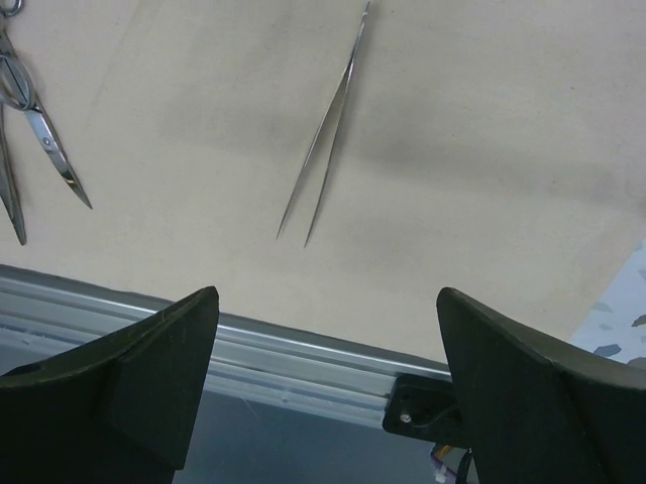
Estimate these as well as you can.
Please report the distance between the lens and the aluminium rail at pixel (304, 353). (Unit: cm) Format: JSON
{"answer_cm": 30.7}
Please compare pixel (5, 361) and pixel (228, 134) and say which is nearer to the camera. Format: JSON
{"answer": "pixel (228, 134)"}
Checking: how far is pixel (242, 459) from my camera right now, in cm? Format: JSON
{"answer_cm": 42.4}
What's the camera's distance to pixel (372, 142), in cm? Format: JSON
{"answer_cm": 19.9}
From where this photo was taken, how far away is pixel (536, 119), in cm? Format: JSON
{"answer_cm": 18.0}
